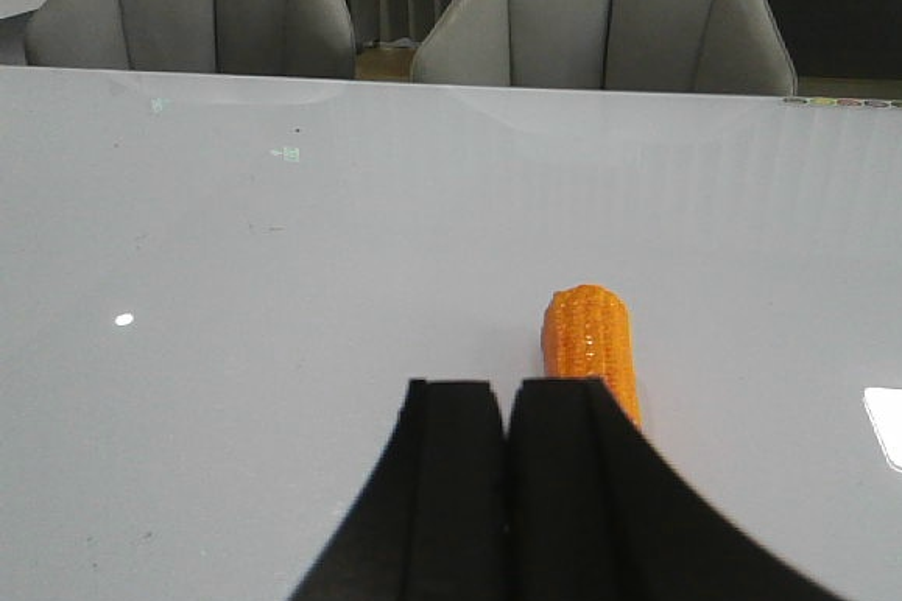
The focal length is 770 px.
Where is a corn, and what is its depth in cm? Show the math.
Pixel: (594, 346)
Opposite edges: (545, 364), (633, 354)
Size in pixels = √((633 − 545)² + (364 − 354)²) = 89 px
True size ≈ 4.4 cm
Depth = focal length × true size / size in pixels = 770 × 4.4 / 89 = 38.1 cm
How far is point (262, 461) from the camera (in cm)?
36.0
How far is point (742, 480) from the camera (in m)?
0.35
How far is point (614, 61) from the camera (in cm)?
104.1
